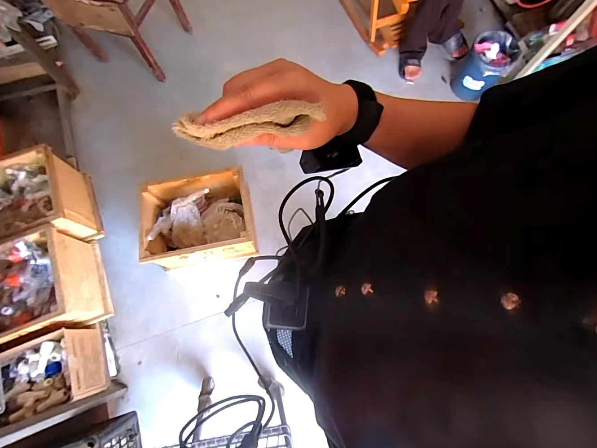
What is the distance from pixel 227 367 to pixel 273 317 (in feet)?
3.24

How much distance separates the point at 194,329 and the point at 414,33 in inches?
71.71

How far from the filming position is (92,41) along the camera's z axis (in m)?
1.50

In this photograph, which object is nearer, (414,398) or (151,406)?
(414,398)

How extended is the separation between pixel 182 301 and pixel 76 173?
69.7 cm

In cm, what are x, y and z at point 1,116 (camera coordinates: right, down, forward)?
(-142.2, -51.5, 142.7)

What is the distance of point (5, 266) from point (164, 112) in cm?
113.7

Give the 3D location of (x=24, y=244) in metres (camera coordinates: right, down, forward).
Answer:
(-0.904, 0.067, 0.981)

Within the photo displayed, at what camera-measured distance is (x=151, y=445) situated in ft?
3.62

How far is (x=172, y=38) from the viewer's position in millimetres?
1662

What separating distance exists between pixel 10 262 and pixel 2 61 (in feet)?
3.06

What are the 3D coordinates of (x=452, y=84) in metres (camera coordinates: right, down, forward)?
(0.865, -0.787, 1.677)

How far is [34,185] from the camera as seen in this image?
110.9cm

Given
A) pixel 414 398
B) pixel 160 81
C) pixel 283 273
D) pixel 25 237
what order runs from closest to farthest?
pixel 414 398 < pixel 283 273 < pixel 25 237 < pixel 160 81

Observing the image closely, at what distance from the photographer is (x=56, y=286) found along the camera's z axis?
94.3cm

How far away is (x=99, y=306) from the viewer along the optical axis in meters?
1.08

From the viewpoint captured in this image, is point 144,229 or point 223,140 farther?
point 144,229

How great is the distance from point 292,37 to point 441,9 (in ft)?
2.63

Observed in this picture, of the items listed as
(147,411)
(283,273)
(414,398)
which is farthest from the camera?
(147,411)

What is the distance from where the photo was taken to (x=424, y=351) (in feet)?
0.88

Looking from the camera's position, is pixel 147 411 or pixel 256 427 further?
pixel 147 411

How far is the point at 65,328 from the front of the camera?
100.8 centimetres

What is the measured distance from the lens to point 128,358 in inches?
47.59
